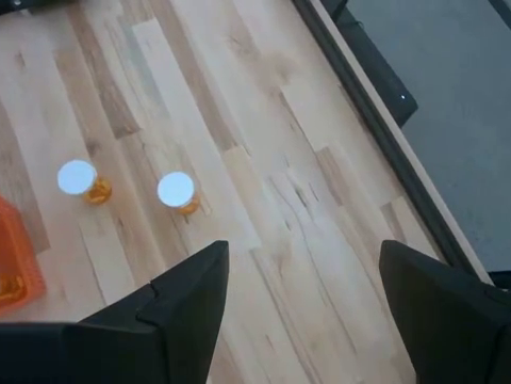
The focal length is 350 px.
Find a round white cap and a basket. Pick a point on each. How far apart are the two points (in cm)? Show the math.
Round white cap: pixel (76, 172), depth ~ 42.9 cm
Basket: pixel (0, 246), depth ~ 46.2 cm
Offset across the image ~ 15.7 cm
Depth offset = 46.2 - 42.9 = 3.3 cm
Straight-line distance = sqrt(offset across the image**2 + depth offset**2) = sqrt(15.7**2 + 3.3**2) = 16.0 cm
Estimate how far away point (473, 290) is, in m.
0.070
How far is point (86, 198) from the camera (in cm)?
47.7
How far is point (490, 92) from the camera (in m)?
1.561
